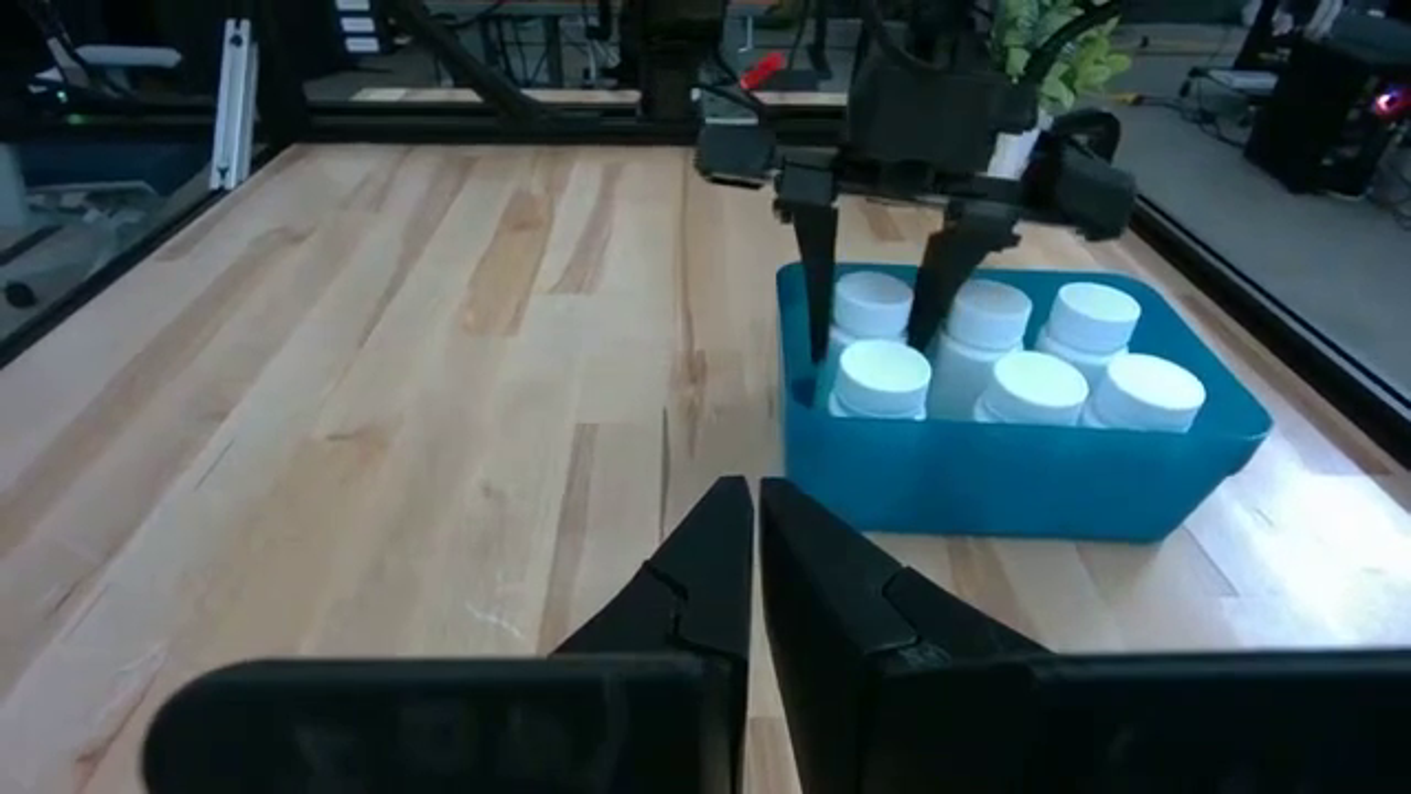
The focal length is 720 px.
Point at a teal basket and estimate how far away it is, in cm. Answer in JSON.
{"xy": [933, 477], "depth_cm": 28.5}
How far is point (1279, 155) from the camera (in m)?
2.924
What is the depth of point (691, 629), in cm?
6.3
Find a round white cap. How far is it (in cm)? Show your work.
Location: (885, 371)
Opposite edges: (838, 378), (929, 378)
Apparent size = 929 - 838 = 91 px
True size ≈ 3.6 cm
Distance from the camera = focal length × true size / apparent size = 720 × 3.6 / 91 = 28.5 cm
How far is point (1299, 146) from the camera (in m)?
2.833
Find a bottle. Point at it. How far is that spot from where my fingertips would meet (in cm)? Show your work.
Where the fingertips would meet: pixel (772, 513), depth ≈ 10.9 cm
Bottle: pixel (1037, 393), depth ≈ 27.5 cm
Forward = object depth - fingertip depth = 27.5 - 10.9 = 16.6 cm
Right of the fingertips ≈ 11.8 cm
Down from the fingertips ≈ -1.7 cm
Total distance = √(forward² + right² + down²) = √(16.6² + 11.8² + (-1.7)²) = 20.4 cm
